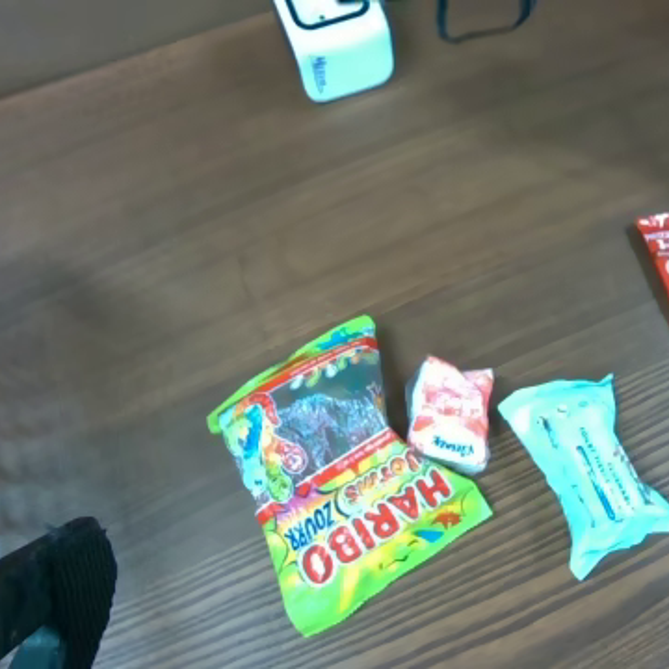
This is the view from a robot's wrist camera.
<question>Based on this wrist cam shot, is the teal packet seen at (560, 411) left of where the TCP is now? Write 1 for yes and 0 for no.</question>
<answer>0</answer>
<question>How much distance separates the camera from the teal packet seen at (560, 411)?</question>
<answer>about 15.9 inches</answer>
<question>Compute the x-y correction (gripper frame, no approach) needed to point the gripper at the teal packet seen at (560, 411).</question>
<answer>right: 3.8 inches, then down: 5.9 inches</answer>
